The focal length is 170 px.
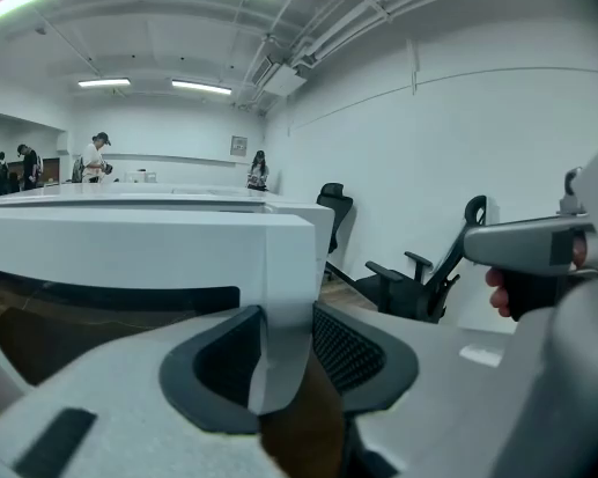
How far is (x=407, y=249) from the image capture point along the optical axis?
4.728 ft

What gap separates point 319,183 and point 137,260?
2.538 metres

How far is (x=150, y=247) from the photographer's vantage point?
66 mm

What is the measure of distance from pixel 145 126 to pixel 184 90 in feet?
4.439

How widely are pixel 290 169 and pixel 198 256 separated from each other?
3.334 metres

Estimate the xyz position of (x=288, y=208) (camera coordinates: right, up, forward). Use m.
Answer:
(-0.010, 0.029, 0.165)

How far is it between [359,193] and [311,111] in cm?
177.7

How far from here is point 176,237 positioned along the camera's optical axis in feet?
0.226

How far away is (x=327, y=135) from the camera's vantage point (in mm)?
2209

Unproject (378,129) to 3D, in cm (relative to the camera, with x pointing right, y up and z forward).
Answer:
(85.5, 111.6, 154.6)

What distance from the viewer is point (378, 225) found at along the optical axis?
1.684 meters

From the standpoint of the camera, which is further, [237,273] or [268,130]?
[268,130]

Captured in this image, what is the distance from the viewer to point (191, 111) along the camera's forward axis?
3.268 meters

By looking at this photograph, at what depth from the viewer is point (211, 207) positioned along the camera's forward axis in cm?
14.5

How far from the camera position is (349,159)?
193.3 cm

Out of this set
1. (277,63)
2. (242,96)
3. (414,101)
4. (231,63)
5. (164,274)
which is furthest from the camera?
(242,96)

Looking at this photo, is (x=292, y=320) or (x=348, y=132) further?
(x=348, y=132)

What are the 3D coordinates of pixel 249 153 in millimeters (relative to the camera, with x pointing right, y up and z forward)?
(-1386, 2433, 4456)

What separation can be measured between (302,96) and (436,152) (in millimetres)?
2682

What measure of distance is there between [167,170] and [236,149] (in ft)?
6.449

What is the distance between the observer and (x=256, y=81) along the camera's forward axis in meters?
2.384

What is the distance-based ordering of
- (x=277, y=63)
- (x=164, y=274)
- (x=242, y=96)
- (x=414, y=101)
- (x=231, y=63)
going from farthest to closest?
(x=242, y=96), (x=231, y=63), (x=277, y=63), (x=414, y=101), (x=164, y=274)
